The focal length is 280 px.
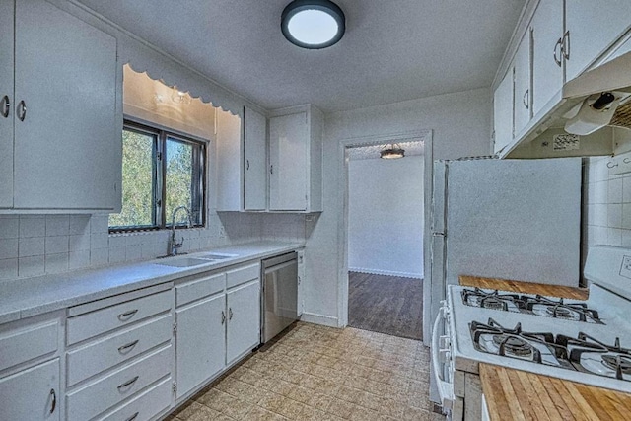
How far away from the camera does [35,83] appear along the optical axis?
1.35m

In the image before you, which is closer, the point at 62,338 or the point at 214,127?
the point at 62,338

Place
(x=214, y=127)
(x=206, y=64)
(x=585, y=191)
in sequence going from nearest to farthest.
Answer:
(x=585, y=191)
(x=206, y=64)
(x=214, y=127)

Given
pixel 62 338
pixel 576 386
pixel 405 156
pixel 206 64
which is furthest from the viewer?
pixel 405 156

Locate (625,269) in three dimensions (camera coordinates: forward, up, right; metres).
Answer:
(1.12, -0.23, 1.22)

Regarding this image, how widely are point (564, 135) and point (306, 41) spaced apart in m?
1.47

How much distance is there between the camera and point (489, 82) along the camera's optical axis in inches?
96.3

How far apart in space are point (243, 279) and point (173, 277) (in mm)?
704

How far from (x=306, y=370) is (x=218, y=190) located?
6.24 ft

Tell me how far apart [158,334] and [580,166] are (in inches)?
103

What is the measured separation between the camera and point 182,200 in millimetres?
2721

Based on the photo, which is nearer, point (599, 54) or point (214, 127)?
point (599, 54)

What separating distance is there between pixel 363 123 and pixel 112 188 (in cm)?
236

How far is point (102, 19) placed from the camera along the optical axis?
5.32ft

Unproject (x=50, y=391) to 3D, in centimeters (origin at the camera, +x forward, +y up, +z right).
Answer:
(121, -77, -112)

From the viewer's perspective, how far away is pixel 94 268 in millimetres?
1868

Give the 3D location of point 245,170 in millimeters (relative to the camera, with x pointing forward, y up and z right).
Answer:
(2904, 412, -709)

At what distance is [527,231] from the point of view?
5.60ft

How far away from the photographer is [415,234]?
17.5 ft

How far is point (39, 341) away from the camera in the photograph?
118 centimetres

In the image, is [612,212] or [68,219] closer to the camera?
[612,212]

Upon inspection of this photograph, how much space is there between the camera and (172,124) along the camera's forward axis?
8.25ft

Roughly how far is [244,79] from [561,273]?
2.62 meters
